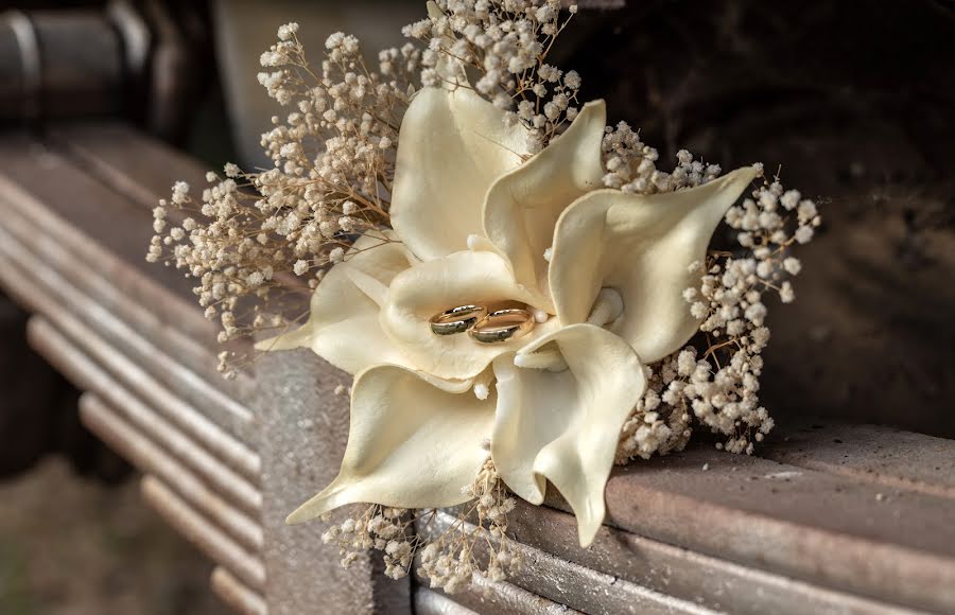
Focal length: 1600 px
viewer distance to the pair of gold rings at pixel (483, 323):
51.4 cm.
estimated width of the cream flower petal at pixel (566, 420):
3.9 cm.
the cream flower petal at pixel (566, 420) camera distance:
50.8 cm.
length estimate for the pair of gold rings at pixel (483, 323):
3.3 cm.
